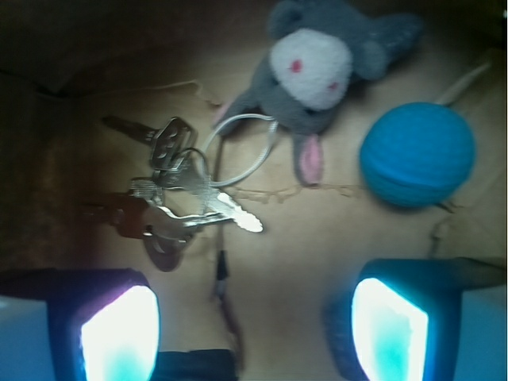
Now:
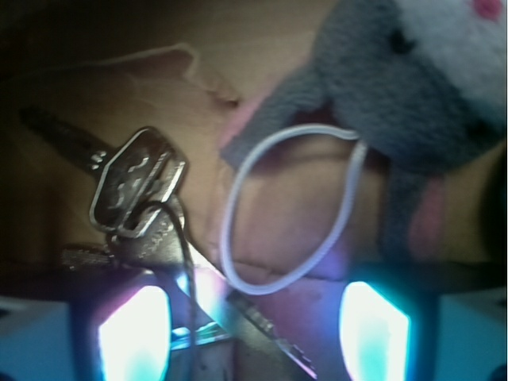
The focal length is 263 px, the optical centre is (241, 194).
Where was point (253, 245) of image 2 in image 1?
[231, 175]
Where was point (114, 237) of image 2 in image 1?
[158, 172]
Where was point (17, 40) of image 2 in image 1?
[99, 71]
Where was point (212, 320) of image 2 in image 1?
[210, 210]
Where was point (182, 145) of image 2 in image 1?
[194, 126]
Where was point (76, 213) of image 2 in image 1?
[137, 165]
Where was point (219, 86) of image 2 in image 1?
[213, 98]
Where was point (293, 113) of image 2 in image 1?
[243, 109]
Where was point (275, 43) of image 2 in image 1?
[239, 77]
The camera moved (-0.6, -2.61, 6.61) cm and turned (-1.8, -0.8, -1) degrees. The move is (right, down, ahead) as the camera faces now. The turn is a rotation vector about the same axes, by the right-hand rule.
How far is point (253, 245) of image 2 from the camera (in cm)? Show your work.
Match in image 1: (231, 175)
Lens distortion: small
With the camera's turn undone = (231, 175) rotated by (1.8, 0.8, 1) degrees = (235, 167)
Shift in y = 167 - 245 = -78 px
Pixels from centre = 167 - 194 = -27 px
Depth = (focal length * move down - pixels from centre * move ahead) / shift = (263 * (-2.61) - (-27) * 6.61) / (-78) = (-686.43 - (-178.47)) / (-78) = -507.96 / (-78) = 6.5 cm
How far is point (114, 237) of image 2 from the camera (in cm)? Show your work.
Match in image 1: (158, 172)
Lens distortion: small
With the camera's turn undone = (158, 172) rotated by (1.8, 0.8, 1) degrees = (162, 162)
Shift in y = 162 - 237 = -75 px
Pixels from centre = 162 - 194 = -32 px
Depth = (focal length * move down - pixels from centre * move ahead) / shift = (263 * (-2.61) - (-32) * 6.61) / (-75) = (-686.43 - (-211.52)) / (-75) = -474.91 / (-75) = 6.3 cm
